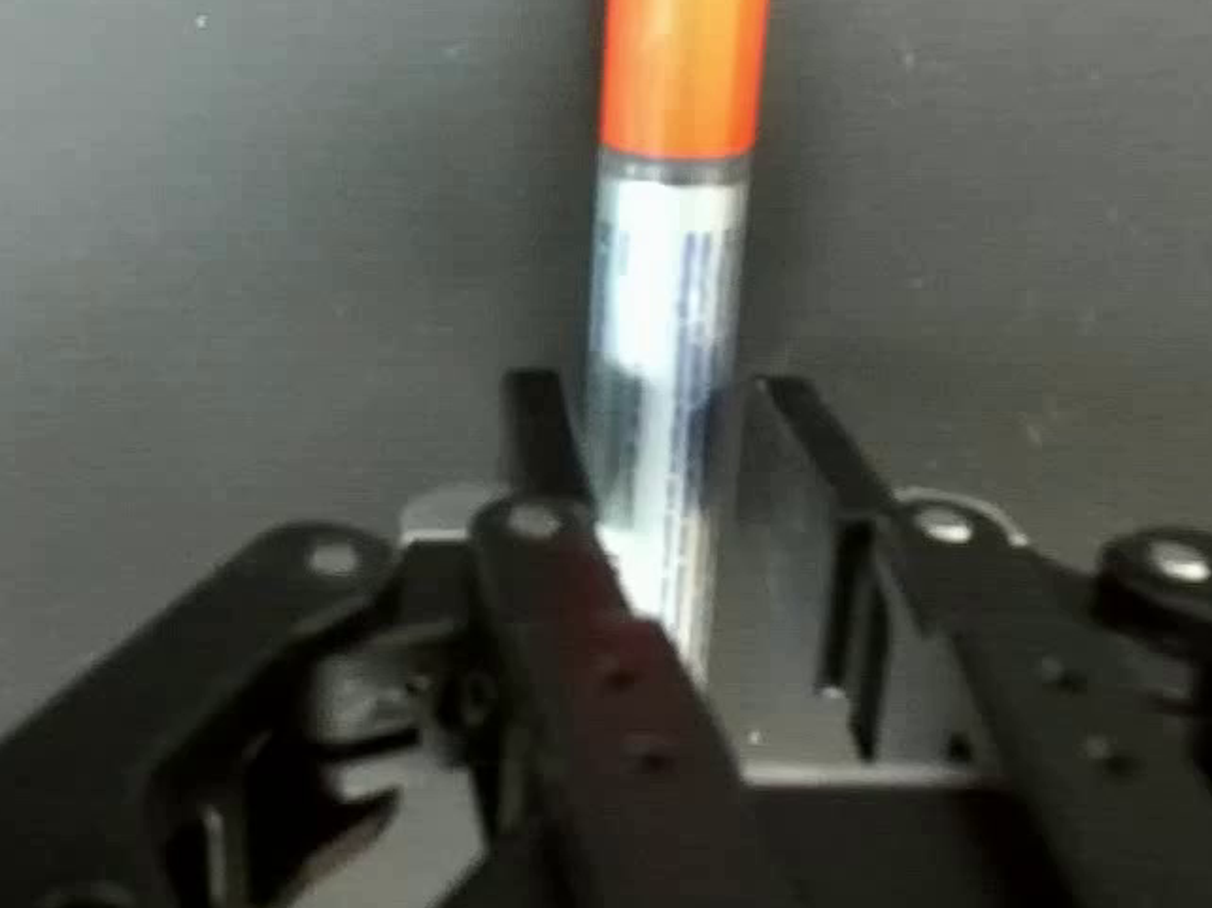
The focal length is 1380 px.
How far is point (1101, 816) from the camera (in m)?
0.083
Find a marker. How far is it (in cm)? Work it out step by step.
Location: (684, 78)
Edges: (594, 240), (743, 248)
Size in the image = √((743 − 594)² + (248 − 240)²) = 149 px
Real size ≈ 1.8 cm
Depth = focal length × real size / size in the image = 1380 × 1.8 / 149 = 16.7 cm
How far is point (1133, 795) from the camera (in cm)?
8.5
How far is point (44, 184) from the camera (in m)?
0.180
